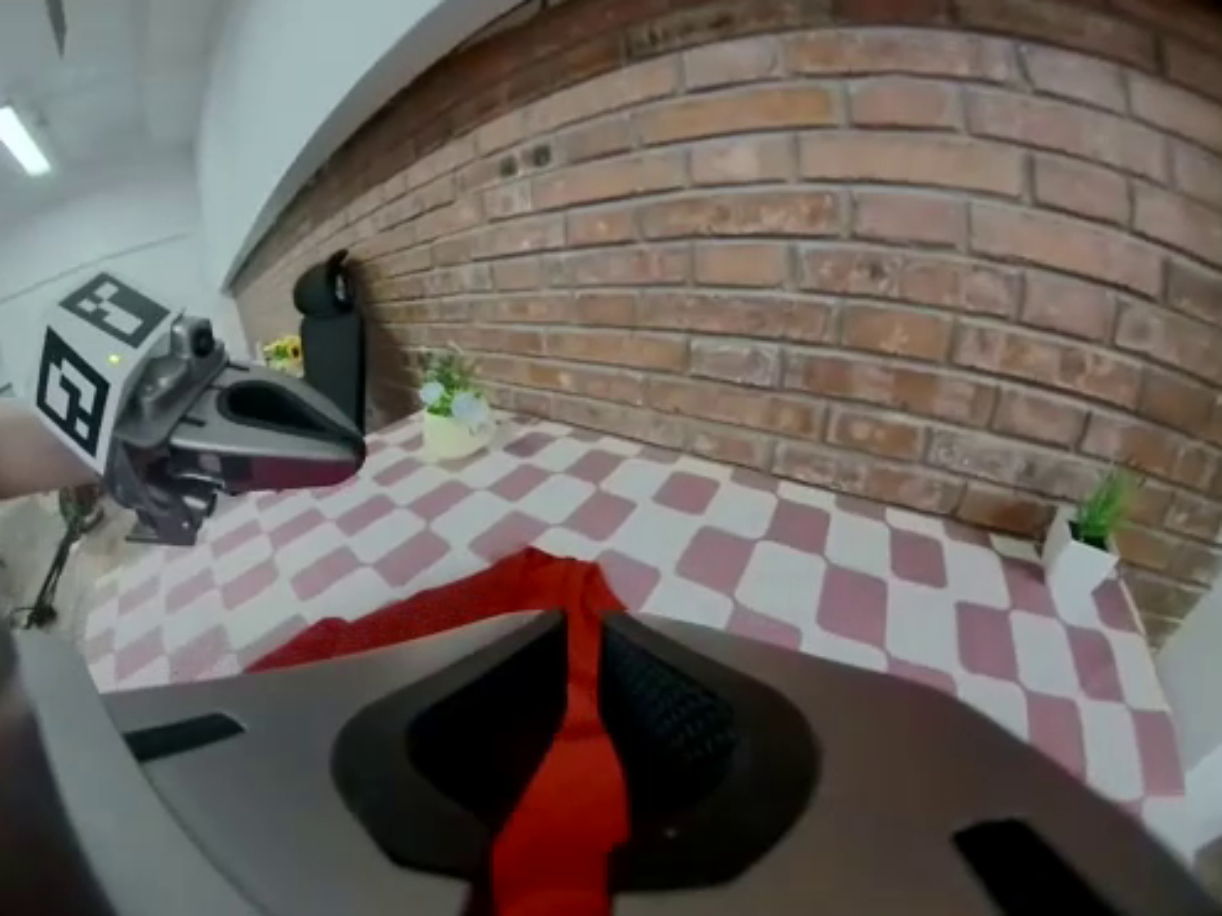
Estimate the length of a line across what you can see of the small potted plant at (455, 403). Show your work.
Physical span ≈ 17.5 cm
Edge pixels: (450, 349), (461, 454)
Span in the image = √((461 − 450)² + (454 − 349)²) = 106 px
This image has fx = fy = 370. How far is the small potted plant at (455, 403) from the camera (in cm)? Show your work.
Distance from the camera = focal length × physical span ÷ span in the image = 370 × 17.5 ÷ 106 = 61.1 cm
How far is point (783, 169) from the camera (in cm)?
31.7
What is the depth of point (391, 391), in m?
1.07
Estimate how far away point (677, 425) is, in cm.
52.7
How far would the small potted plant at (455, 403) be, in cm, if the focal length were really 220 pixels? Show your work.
Distance from the camera = focal length × physical span ÷ span in the image = 220 × 17.5 ÷ 106 = 36.3 cm
